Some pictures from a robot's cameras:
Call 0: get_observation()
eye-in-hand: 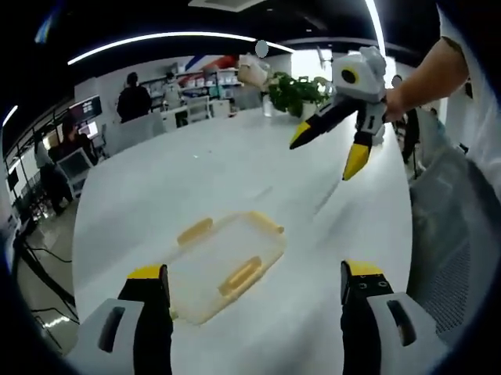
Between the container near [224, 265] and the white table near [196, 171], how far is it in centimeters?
Around 29.1 centimeters.

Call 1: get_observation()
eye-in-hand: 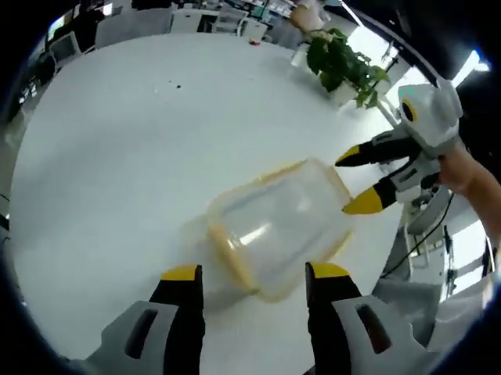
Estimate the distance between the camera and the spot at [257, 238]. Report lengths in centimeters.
Approximately 20.3 centimeters.

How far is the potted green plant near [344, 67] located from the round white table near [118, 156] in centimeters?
I get 66.8 centimeters.

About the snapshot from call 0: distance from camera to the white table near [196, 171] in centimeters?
The depth is 42.2 centimeters.

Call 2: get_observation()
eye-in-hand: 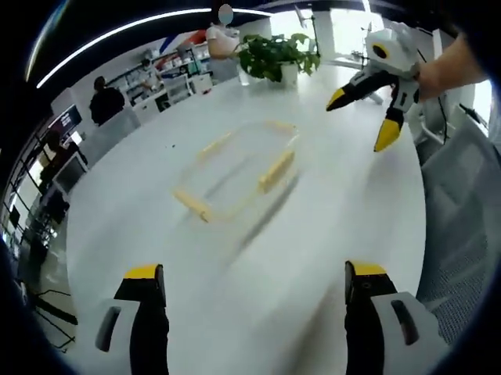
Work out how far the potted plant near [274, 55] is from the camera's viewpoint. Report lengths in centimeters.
51.2 centimeters from the camera.

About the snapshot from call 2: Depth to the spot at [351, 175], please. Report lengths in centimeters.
Its depth is about 24.1 centimeters.

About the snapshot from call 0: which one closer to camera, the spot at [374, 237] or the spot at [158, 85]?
The spot at [374, 237] is closest.

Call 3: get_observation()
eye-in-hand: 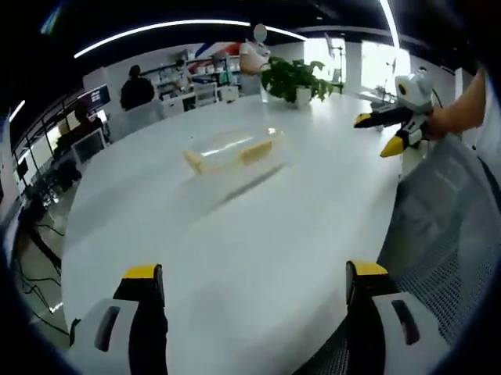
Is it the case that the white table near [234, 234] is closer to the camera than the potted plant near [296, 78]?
yes

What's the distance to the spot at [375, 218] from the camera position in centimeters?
21.3 centimeters.

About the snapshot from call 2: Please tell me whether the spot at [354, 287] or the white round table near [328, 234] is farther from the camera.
The white round table near [328, 234] is more distant.

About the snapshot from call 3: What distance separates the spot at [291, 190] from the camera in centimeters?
Close to 28.1 centimeters.

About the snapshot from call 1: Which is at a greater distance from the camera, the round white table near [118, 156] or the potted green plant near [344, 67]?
The farther one is the potted green plant.

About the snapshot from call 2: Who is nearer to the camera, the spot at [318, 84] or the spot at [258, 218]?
The spot at [258, 218] sits closer.

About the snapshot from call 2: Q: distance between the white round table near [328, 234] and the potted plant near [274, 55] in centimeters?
The distance is about 68.0 centimeters.

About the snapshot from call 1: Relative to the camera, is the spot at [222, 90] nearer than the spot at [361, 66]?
yes

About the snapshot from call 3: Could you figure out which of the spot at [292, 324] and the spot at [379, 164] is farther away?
The spot at [379, 164] is further away.

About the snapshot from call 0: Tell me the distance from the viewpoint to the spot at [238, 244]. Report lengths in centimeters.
It's roughly 22.8 centimeters from the lens.

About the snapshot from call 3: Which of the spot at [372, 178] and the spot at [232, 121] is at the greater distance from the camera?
It would be the spot at [232, 121].

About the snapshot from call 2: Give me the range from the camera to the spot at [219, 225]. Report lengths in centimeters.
22.3 centimeters or so.

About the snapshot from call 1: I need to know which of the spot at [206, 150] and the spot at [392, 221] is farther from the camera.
That would be the spot at [392, 221].

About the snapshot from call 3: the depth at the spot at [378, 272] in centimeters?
It's 7.2 centimeters away.

